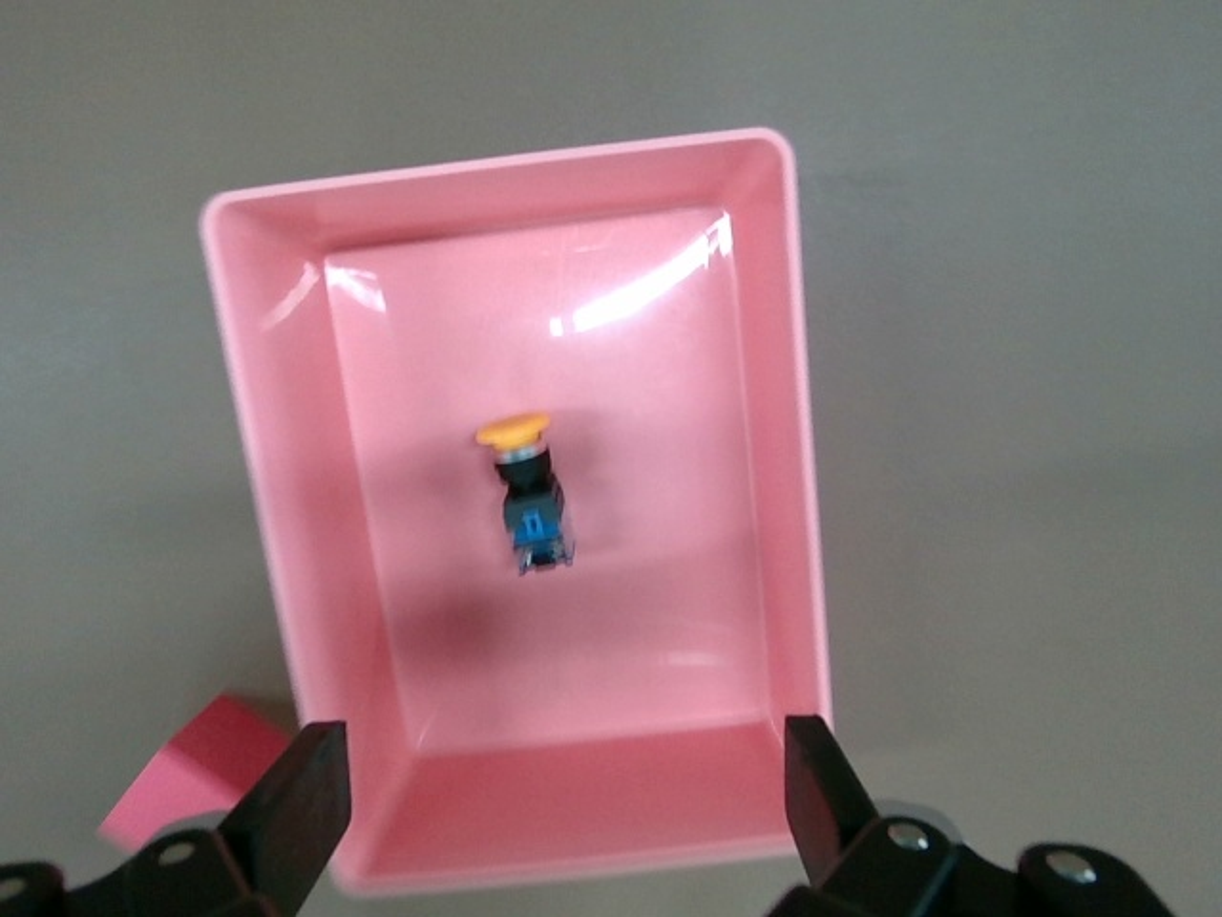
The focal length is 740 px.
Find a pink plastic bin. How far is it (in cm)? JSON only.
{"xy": [575, 721], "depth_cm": 44.0}
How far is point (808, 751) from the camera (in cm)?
13.1
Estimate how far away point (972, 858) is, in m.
0.106
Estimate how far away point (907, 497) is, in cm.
41.5
